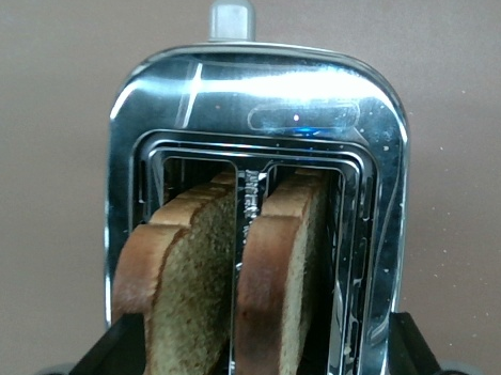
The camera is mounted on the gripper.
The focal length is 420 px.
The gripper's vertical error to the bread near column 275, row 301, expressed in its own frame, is 9 millimetres up.
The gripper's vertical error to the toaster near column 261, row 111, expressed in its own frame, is 84 millimetres up.
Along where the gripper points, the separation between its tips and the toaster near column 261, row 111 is 37 millimetres.
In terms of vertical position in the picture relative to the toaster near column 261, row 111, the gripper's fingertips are further down.
